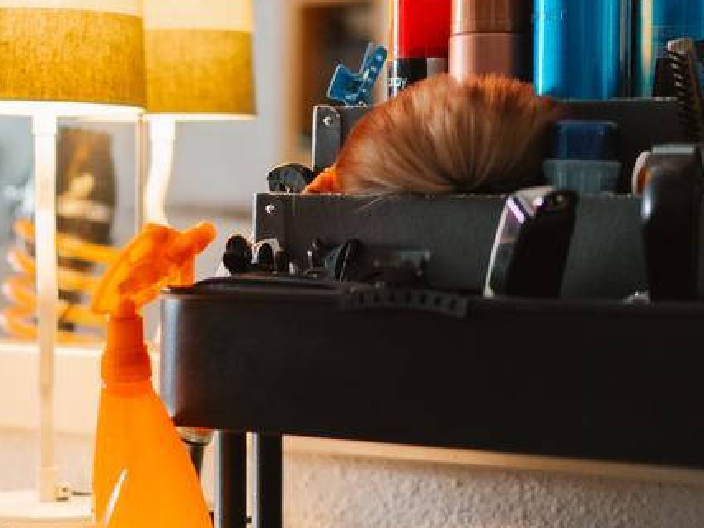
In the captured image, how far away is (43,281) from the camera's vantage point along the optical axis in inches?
54.5

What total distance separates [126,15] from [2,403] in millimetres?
445

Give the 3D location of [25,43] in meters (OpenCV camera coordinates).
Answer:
(-0.25, -0.17, 1.26)

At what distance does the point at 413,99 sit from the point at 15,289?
676 mm

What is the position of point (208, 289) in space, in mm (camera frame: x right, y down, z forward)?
(-89, 16, 1035)

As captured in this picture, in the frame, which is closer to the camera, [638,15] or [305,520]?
[638,15]

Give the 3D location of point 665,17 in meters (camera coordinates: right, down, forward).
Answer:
(0.20, -0.16, 1.13)

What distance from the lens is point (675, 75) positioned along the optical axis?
106 centimetres

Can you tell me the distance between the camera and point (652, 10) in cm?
114

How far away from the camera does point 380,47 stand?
1238mm

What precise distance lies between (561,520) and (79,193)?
56 centimetres

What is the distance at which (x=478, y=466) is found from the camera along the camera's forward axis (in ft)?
4.52

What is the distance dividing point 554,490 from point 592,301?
0.43 m

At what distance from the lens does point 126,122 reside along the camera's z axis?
1564 millimetres

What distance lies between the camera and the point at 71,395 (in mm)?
1519

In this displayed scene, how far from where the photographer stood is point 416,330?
0.97 meters

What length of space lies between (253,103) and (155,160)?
0.34ft

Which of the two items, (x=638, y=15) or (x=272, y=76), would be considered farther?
(x=272, y=76)

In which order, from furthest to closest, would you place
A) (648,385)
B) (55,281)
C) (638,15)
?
(55,281) > (638,15) > (648,385)

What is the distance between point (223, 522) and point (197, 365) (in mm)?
173

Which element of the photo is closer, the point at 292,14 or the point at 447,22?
the point at 447,22

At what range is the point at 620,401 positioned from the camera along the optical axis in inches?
36.5

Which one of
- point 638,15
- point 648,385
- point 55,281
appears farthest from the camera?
point 55,281
